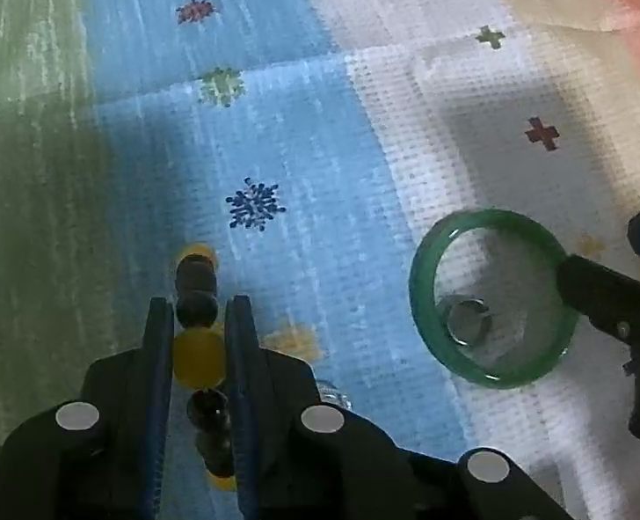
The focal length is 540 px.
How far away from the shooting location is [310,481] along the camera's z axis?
0.074 meters

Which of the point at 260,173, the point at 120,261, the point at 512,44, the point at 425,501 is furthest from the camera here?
the point at 512,44

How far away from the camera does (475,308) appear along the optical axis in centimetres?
21.0

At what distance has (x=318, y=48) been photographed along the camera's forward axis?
245 mm

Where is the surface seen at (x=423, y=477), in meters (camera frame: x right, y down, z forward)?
(0.017, 0.032, 0.076)

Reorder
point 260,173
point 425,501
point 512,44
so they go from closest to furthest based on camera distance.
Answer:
point 425,501, point 260,173, point 512,44

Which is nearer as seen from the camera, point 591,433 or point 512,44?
point 591,433

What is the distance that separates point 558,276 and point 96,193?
7.12 inches

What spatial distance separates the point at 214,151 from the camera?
219mm

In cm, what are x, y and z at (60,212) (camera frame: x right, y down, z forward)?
(-10.4, -1.8, 19.9)

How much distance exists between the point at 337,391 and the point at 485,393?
0.059m

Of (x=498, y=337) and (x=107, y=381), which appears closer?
(x=107, y=381)

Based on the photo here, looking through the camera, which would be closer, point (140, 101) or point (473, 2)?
point (140, 101)

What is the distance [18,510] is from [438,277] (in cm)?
18.1

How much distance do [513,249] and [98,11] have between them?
0.232 metres

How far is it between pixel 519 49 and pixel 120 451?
269mm

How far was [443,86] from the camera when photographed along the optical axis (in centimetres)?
24.6

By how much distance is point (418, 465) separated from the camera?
78mm

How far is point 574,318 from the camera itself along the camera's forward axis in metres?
0.214

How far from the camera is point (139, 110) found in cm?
22.1

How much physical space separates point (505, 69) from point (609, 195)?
83 millimetres

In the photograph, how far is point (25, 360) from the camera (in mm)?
174

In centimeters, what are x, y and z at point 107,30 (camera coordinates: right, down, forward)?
(-10.3, -11.4, 23.6)
